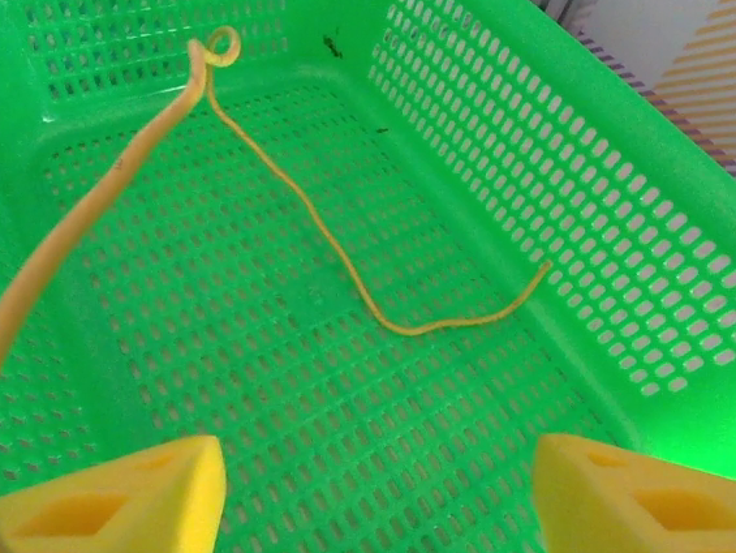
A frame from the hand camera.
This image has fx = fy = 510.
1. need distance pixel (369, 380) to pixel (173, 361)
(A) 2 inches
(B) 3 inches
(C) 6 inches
B
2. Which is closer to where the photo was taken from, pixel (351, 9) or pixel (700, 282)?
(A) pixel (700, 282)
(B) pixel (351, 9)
A
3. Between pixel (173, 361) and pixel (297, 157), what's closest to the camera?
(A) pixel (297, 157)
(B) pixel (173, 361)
B
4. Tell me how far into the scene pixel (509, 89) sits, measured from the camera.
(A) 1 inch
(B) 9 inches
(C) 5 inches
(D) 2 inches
B
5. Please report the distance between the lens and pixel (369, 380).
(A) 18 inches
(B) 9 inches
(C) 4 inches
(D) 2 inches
B
